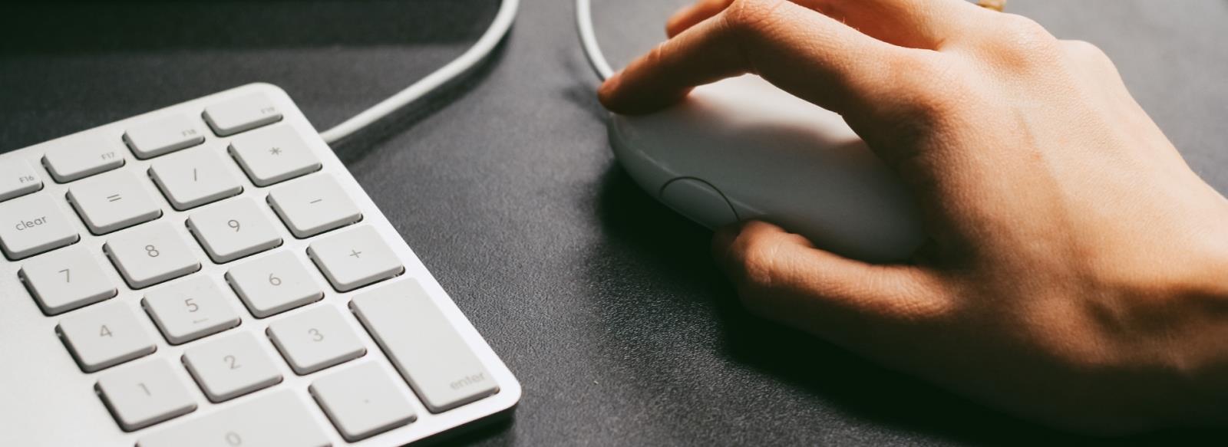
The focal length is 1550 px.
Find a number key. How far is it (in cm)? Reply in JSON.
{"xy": [231, 366], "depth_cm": 34.2}
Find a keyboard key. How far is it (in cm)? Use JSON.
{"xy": [423, 345], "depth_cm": 35.2}
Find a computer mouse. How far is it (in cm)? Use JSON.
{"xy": [769, 169], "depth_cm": 39.2}
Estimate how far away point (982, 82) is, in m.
0.38
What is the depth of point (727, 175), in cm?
39.7
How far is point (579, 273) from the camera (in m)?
0.40
